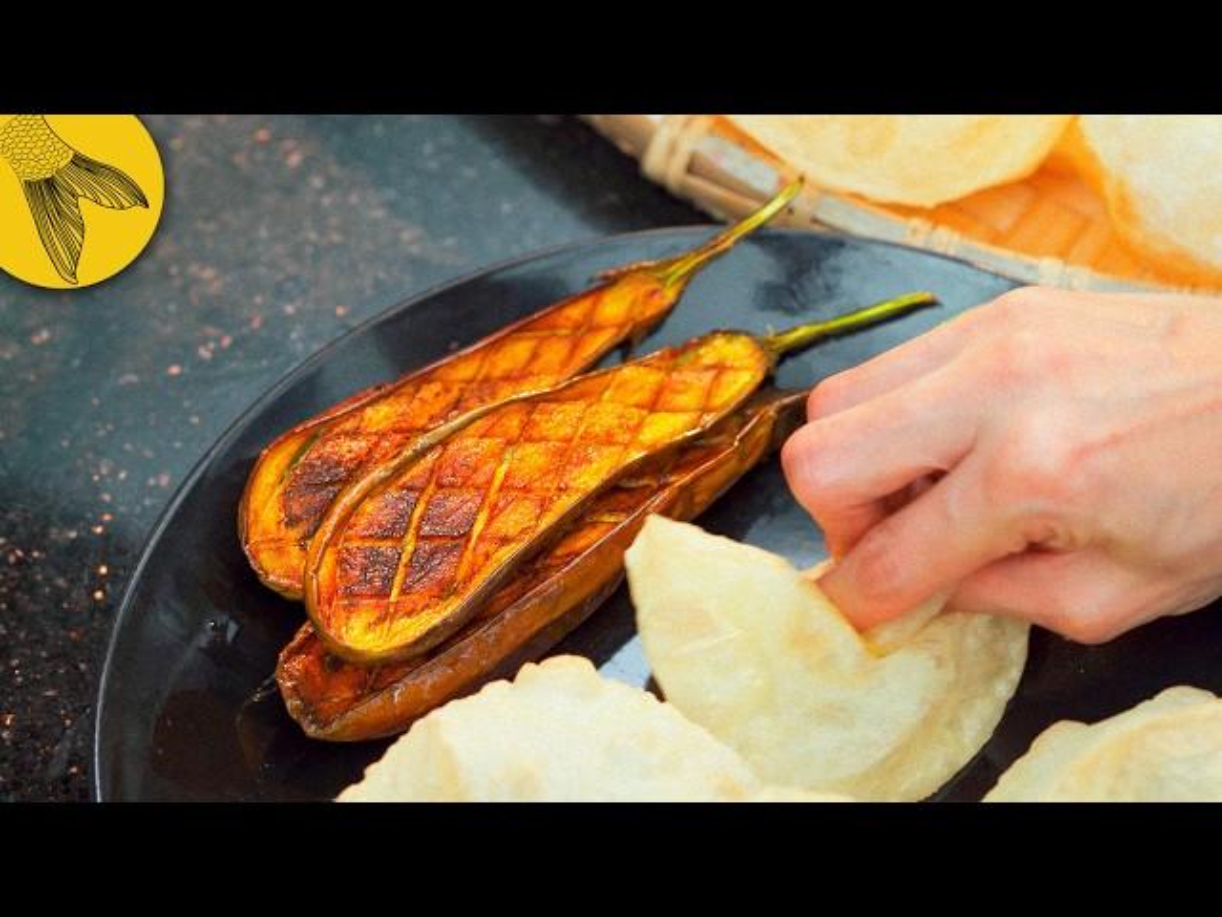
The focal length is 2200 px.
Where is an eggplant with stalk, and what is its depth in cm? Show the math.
Location: (518, 488)
Edges: (306, 608), (925, 293)
Apparent span = sqrt((925 - 306)**2 + (608 - 293)**2) = 695 px
Physical span ~ 16.5 cm
Distance from the camera = focal length * physical span / apparent span = 2200 * 16.5 / 695 = 52.2 cm
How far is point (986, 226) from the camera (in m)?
0.670
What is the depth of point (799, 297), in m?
0.590
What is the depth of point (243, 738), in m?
0.505
